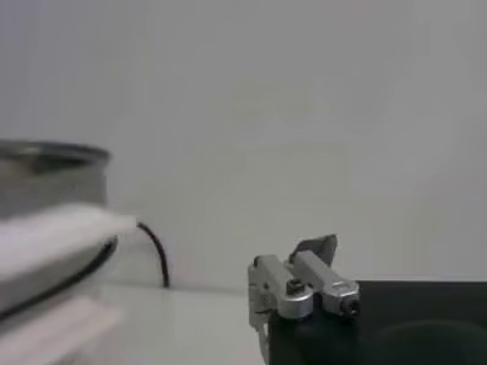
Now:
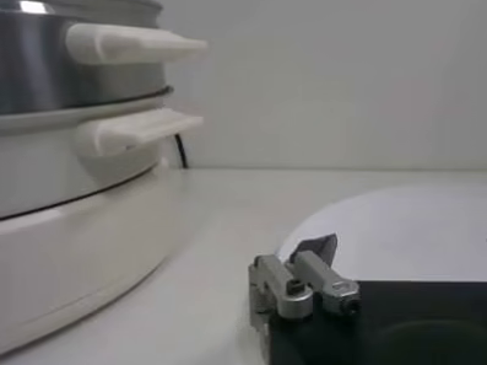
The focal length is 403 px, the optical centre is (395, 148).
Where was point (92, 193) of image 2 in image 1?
out of view
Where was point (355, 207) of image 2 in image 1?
out of view
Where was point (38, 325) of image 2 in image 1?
out of view
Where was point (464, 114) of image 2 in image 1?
out of view
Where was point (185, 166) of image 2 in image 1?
[167, 285]
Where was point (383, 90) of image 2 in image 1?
[393, 220]
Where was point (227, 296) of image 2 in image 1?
out of view
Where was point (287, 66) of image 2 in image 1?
[287, 188]
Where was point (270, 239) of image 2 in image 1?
out of view
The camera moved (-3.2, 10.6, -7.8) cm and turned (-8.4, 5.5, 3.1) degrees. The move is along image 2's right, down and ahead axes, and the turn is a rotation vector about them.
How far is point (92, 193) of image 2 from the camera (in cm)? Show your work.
In image 1: out of view, so can't triangulate
Depth by eye ~ 27.8 cm
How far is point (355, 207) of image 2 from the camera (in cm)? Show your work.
In image 1: out of view, so can't triangulate
Depth by eye ~ 40.3 cm
